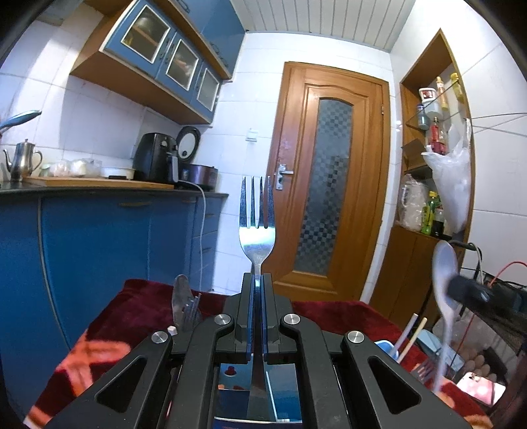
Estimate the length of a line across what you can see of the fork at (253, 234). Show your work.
Physical span ≈ 2.5 cm
Edges: (238, 234), (275, 234)
Apparent span = 275 - 238 = 37 px
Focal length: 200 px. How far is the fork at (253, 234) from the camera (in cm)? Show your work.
Distance = focal length × physical span / apparent span = 200 × 2.5 / 37 = 13.5 cm
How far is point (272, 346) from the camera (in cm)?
6.8
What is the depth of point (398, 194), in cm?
109.1
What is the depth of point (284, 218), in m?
1.40
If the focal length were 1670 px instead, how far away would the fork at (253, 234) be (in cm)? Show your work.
Distance = focal length × physical span / apparent span = 1670 × 2.5 / 37 = 112.8 cm
